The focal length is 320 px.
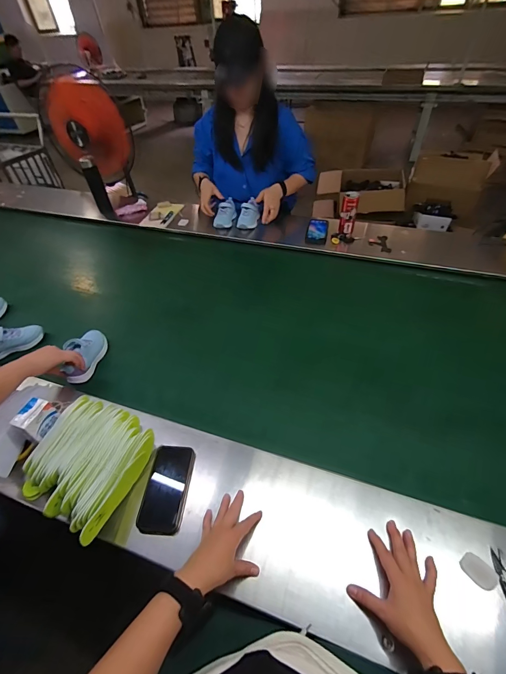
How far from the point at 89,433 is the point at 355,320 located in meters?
0.670

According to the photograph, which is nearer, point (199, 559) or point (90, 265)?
point (199, 559)

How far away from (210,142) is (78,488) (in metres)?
1.366

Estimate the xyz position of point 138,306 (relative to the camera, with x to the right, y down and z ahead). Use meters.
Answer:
(-0.431, -0.116, 1.189)

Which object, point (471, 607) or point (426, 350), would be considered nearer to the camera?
point (471, 607)

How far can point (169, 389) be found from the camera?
2.564 feet

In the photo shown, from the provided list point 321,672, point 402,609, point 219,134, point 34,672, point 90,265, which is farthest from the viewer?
point 90,265

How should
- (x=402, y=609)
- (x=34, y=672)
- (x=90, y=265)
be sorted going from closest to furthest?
1. (x=402, y=609)
2. (x=34, y=672)
3. (x=90, y=265)

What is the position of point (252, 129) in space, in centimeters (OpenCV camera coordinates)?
(-0.1, -81.8, 124.3)

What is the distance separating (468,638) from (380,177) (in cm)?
259.0

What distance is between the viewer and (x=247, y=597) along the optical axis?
50.2cm

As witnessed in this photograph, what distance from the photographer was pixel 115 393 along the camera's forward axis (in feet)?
2.635

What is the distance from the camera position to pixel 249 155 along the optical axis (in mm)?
1288

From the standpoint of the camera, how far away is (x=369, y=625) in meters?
0.462

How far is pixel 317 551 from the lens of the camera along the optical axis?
1.757 feet

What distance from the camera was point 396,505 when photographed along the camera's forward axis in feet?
1.888

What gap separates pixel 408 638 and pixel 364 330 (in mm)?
576

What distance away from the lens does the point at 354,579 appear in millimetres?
499

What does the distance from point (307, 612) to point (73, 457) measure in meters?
0.474

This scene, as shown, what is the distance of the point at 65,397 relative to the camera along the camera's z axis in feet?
2.641

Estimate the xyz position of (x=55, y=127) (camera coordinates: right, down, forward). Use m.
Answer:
(-0.975, -1.040, 1.561)

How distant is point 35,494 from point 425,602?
2.264 feet
